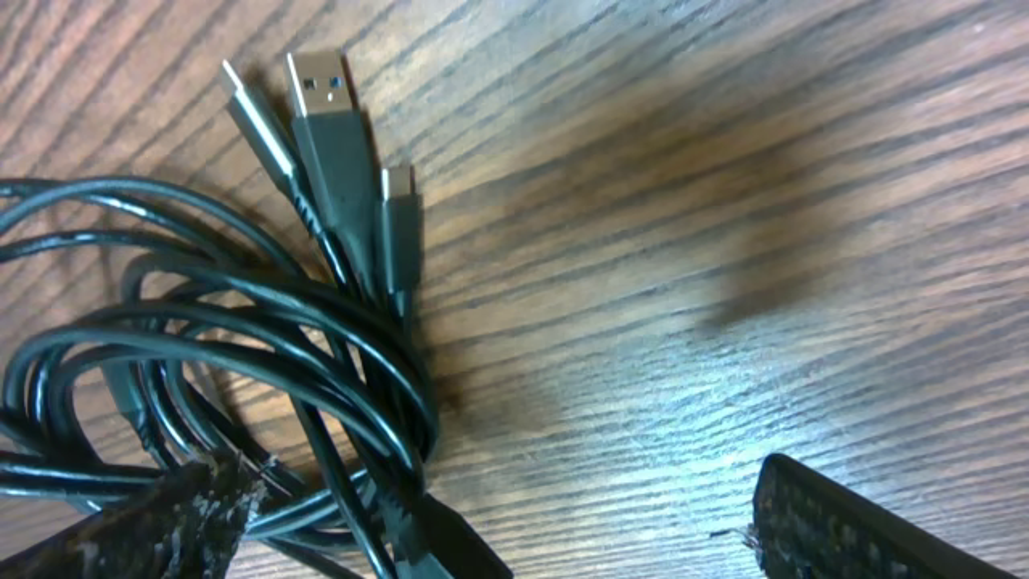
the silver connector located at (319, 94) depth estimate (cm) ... 11.6
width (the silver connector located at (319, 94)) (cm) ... 1.2
